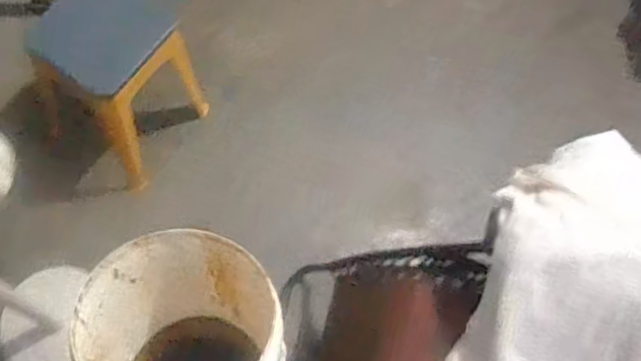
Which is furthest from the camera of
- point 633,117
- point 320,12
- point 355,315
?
point 633,117

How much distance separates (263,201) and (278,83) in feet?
1.362

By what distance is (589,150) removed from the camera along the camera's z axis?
1252 millimetres

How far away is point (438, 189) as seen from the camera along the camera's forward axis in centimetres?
191.1

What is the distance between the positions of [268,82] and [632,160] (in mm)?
1146

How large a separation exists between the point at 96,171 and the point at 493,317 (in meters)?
1.284

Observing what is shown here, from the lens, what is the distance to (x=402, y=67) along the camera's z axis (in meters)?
2.024

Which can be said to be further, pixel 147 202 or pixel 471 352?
pixel 147 202

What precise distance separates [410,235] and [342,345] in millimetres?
486

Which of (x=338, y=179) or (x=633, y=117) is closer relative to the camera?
(x=338, y=179)

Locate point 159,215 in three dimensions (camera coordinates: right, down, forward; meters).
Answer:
(-0.562, 0.121, 1.931)

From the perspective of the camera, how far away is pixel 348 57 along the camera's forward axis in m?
2.053

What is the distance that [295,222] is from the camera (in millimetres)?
2006

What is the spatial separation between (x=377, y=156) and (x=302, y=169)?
25.8 cm

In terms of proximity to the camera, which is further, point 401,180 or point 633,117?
point 633,117

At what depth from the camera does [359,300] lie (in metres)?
1.432

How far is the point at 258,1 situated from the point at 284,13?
10.5 cm

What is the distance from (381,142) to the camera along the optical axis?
6.548ft

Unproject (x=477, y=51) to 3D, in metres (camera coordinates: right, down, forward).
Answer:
(0.484, -0.403, 1.954)

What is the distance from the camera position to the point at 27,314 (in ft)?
4.951

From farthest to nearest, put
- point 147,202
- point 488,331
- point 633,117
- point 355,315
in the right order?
point 633,117 → point 147,202 → point 355,315 → point 488,331

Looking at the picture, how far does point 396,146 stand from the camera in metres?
1.981

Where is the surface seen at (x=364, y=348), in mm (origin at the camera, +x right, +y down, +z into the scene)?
(101, 405, 1387)
